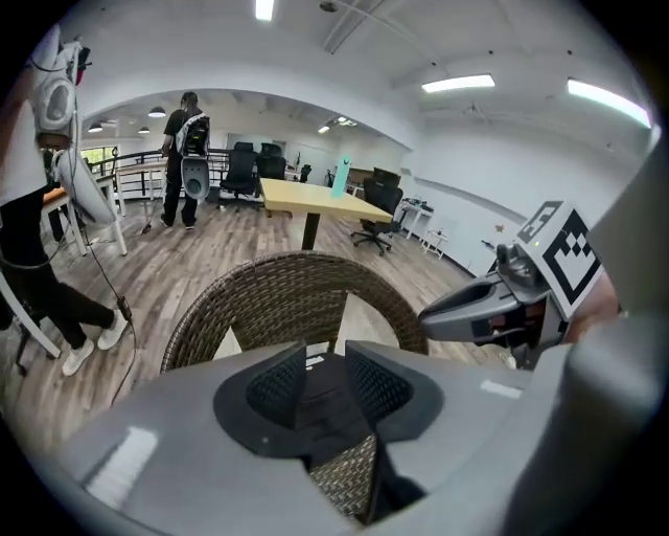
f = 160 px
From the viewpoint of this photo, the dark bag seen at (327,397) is 11.4 in away.
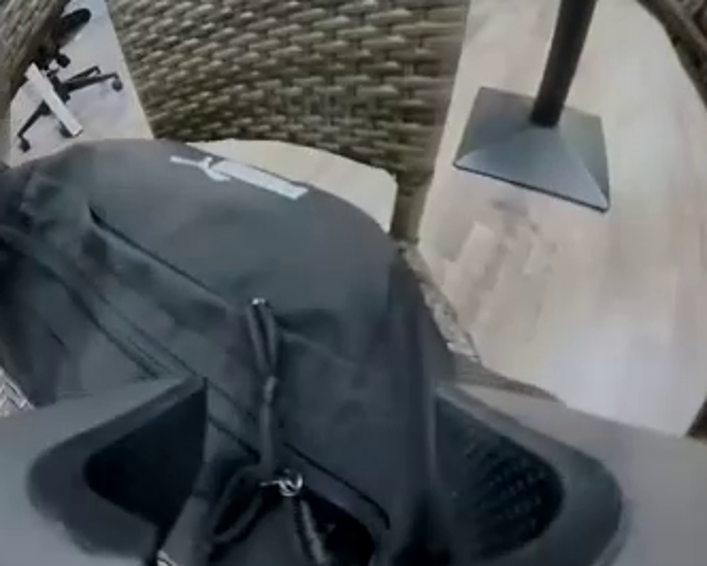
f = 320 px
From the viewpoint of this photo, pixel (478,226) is 27.6 in away.
